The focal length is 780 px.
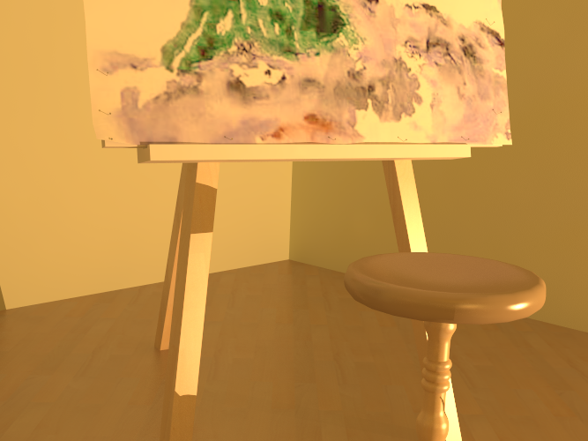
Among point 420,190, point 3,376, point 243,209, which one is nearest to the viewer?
point 3,376

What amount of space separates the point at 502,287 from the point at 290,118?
58cm

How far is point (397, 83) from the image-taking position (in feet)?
5.85

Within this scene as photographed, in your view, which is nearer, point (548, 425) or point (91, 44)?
point (91, 44)

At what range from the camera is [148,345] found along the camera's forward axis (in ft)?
8.53

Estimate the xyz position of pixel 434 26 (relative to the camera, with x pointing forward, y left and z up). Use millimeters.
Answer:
(1851, -330, 456)

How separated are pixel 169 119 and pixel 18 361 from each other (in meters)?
1.26

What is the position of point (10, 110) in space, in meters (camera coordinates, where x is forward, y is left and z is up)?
(2.86, 1.03, 0.40)

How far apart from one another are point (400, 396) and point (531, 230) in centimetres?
113

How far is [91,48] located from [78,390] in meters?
1.12

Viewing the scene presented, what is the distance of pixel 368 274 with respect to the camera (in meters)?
1.33

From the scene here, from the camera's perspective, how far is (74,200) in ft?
10.2

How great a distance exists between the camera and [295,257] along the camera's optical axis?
3980mm

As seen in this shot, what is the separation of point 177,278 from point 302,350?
1080 mm

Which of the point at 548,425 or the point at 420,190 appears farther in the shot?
the point at 420,190

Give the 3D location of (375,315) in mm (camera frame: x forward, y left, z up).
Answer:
(3051, -318, -372)

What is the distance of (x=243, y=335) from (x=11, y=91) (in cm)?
121

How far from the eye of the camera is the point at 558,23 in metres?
2.90

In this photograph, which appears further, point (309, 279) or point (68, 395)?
point (309, 279)

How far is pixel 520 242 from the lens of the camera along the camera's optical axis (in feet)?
10.1

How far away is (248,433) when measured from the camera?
1.95 metres

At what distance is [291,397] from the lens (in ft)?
7.20

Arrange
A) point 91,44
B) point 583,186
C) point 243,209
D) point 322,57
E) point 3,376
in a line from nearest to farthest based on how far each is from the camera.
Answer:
point 91,44, point 322,57, point 3,376, point 583,186, point 243,209
